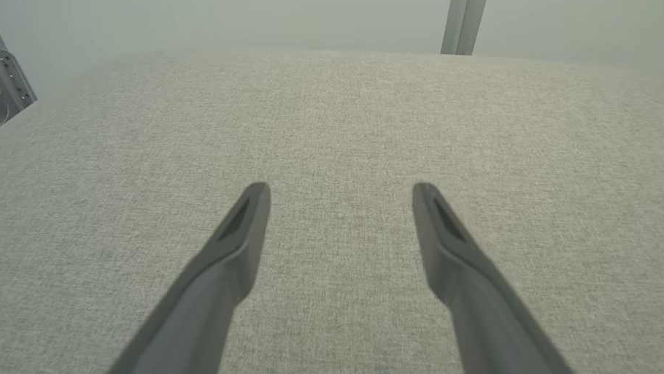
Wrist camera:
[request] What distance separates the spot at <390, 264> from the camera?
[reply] 19.3 cm
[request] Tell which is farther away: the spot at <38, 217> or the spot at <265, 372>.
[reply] The spot at <38, 217>
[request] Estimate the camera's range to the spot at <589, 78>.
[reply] 37.1 cm
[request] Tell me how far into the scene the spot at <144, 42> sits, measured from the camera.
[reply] 74.7 cm
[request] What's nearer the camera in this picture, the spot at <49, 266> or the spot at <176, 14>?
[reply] The spot at <49, 266>
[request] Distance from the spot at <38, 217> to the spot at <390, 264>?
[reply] 22.0 cm
